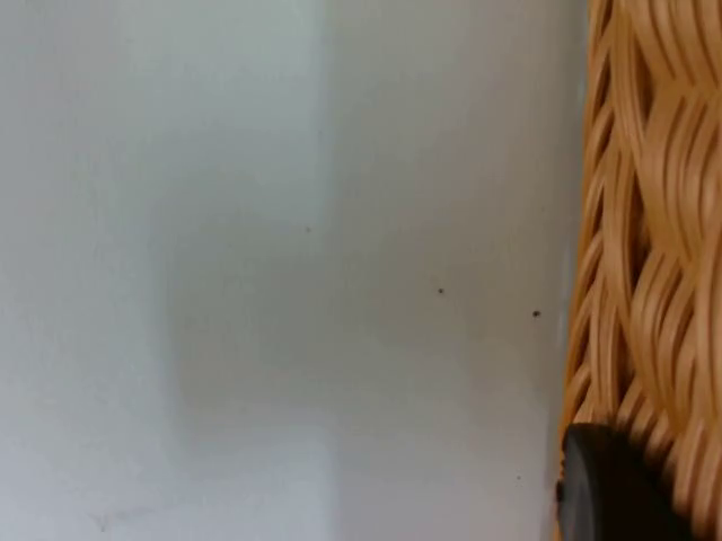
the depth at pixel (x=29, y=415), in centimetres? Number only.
12.0

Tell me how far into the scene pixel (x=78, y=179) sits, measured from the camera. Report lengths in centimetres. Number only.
11.4

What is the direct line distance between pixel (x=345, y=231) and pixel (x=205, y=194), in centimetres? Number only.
2.6

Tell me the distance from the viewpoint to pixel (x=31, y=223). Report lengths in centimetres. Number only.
11.4

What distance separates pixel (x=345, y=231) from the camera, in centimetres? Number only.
12.9

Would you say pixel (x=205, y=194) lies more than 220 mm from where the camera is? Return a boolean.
false

